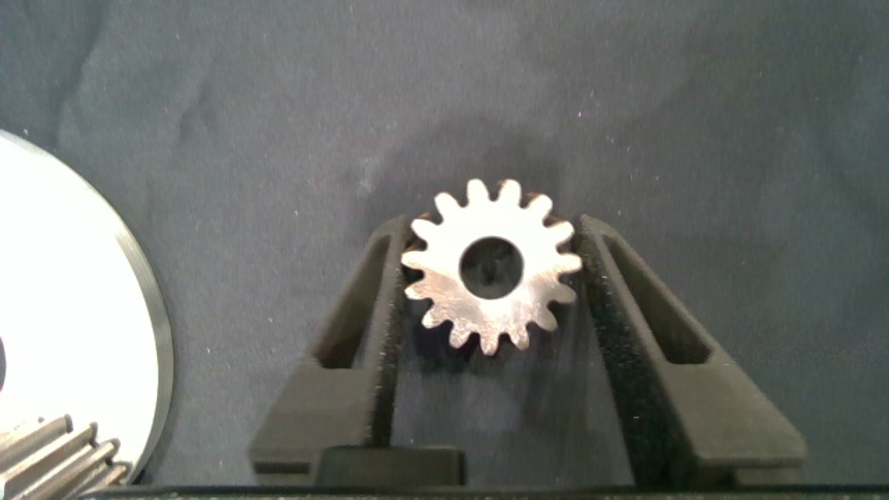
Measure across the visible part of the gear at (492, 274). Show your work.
True span ≈ 3.8 cm
Endpoints: (476, 179), (503, 332)
Span in pixels = √((503 - 476)² + (332 - 179)²) = 155 px
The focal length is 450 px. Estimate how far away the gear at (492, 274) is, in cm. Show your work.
Depth = focal length · true span / span in pixels = 450 · 3.8 / 155 = 11.0 cm
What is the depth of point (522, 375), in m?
0.134
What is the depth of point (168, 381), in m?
0.136
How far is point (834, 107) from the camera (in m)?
0.122
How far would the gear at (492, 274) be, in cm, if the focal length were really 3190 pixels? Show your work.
Depth = focal length · true span / span in pixels = 3190 · 3.8 / 155 = 78.2 cm
